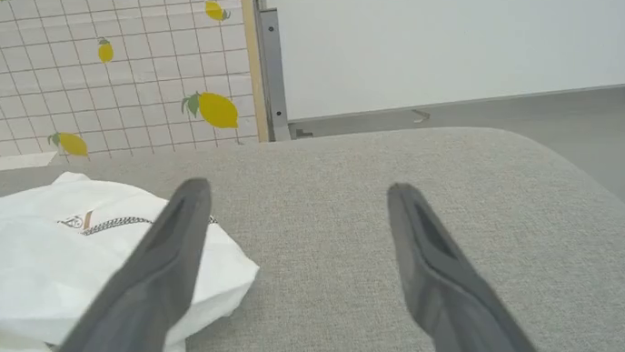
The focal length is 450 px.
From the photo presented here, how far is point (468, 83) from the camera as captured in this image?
4.046 ft

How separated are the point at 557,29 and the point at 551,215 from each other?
39.76 inches

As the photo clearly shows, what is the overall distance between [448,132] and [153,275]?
467 mm

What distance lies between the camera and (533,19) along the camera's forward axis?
116.1 cm

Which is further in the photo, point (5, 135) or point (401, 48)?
point (401, 48)

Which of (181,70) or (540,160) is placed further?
(181,70)

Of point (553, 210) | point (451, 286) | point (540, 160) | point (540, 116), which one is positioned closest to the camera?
point (451, 286)

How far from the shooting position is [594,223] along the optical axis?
0.37 m

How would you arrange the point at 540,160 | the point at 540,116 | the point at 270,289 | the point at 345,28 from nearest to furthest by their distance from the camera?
1. the point at 270,289
2. the point at 540,160
3. the point at 345,28
4. the point at 540,116

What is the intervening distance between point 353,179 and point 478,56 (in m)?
0.93

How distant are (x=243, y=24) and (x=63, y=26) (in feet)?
1.18

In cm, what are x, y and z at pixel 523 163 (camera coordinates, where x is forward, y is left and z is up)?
(44.6, -20.4, 1.2)

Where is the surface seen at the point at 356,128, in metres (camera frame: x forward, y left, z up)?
(1.278, -0.126, 0.134)

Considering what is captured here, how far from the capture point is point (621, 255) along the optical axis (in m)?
0.34

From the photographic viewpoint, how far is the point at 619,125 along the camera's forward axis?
4.134 feet

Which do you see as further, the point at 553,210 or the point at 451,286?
the point at 553,210

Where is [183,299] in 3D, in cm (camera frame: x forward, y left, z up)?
(9.0, 2.6, -2.5)

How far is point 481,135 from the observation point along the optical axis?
498mm

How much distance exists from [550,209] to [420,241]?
1.114ft

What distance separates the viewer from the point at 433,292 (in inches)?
3.27

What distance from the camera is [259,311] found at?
11.19 inches

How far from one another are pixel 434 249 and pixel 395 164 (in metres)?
0.36

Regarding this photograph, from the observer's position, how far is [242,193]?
15.67 inches
